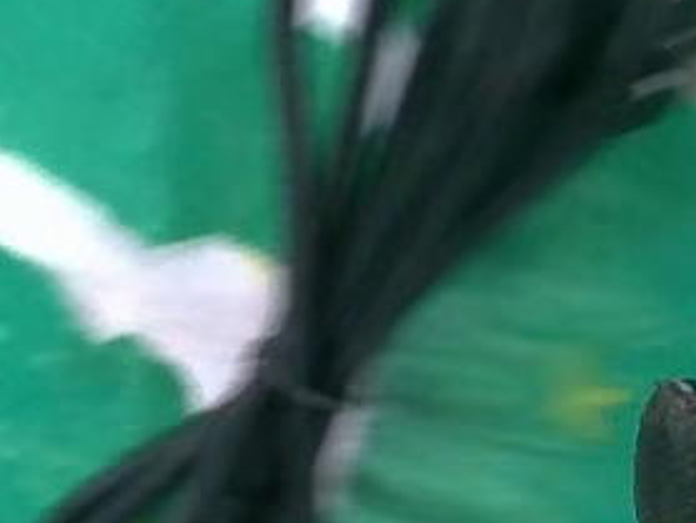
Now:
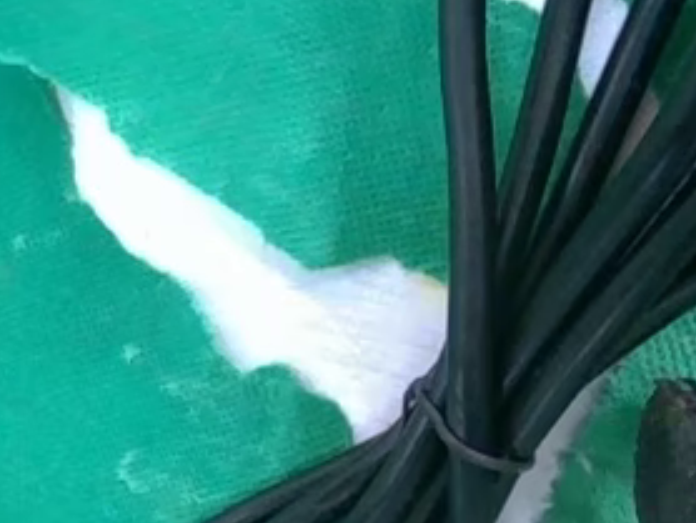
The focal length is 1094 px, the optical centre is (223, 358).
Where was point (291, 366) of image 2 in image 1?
[141, 335]
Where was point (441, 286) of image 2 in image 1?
[269, 257]
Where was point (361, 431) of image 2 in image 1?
[205, 389]
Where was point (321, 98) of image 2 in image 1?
[157, 102]
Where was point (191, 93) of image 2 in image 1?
[48, 101]
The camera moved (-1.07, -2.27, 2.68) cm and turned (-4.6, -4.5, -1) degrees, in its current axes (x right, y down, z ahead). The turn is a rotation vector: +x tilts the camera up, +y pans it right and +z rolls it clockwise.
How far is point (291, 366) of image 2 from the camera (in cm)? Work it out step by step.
Same point in image 1: (141, 335)
Lens distortion: small
Corrected for the turn = (141, 335) rotated by (4.6, 4.5, 1) degrees = (228, 246)
Disparity in y = 246 − 366 = -120 px
Pixels from centre = 246 − 358 = -112 px
Depth = (focal length × move down − pixels from centre × move ahead) ÷ disparity = (1094 × (-2.27) − (-112) × 2.68) ÷ (-120) = (-2483.38 − (-300.16)) ÷ (-120) = -2183.22 ÷ (-120) = 18.2 cm
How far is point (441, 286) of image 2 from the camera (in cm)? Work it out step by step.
Same point in image 1: (269, 257)
Lens distortion: small
Corrected for the turn = (269, 257) rotated by (4.6, 4.5, 1) degrees = (359, 168)
Disparity in y = 168 − 286 = -118 px
Pixels from centre = 168 − 358 = -190 px
Depth = (focal length × move down − pixels from centre × move ahead) ÷ disparity = (1094 × (-2.27) − (-190) × 2.68) ÷ (-118) = (-2483.38 − (-509.2)) ÷ (-118) = -1974.18 ÷ (-118) = 16.7 cm
